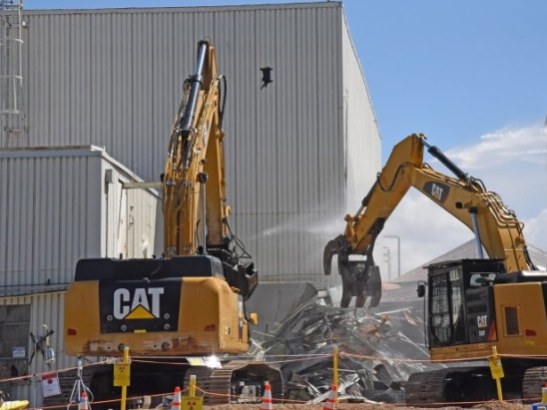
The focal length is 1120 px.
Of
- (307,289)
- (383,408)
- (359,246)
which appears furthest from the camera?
(307,289)

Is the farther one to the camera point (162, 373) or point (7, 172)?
point (7, 172)

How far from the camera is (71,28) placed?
4092 cm

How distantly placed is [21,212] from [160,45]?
11.5 metres

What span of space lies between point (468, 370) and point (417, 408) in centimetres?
378

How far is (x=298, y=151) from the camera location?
3974 cm

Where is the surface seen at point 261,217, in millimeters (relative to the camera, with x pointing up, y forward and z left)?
(-460, 39725, 442)

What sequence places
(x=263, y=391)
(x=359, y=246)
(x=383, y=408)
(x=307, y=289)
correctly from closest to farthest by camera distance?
1. (x=383, y=408)
2. (x=263, y=391)
3. (x=359, y=246)
4. (x=307, y=289)

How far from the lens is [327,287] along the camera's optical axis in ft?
125

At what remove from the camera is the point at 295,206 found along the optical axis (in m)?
39.6

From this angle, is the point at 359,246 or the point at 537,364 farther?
the point at 359,246

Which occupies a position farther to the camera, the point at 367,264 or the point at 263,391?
the point at 367,264

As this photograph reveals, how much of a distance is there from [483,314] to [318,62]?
20087 millimetres

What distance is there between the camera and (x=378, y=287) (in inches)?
1127

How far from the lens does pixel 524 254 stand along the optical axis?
22982mm

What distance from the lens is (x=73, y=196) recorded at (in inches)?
1231

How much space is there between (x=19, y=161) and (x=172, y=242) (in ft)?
38.3

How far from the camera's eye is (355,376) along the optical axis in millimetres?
28231

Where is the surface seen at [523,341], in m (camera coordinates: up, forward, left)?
(-2.53, 20.72, -4.63)

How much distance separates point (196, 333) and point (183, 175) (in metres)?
3.58

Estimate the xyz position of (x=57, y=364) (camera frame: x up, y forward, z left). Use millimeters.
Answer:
(-4253, 29917, 5755)

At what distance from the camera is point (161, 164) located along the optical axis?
130 feet

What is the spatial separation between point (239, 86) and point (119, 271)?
69.3 ft
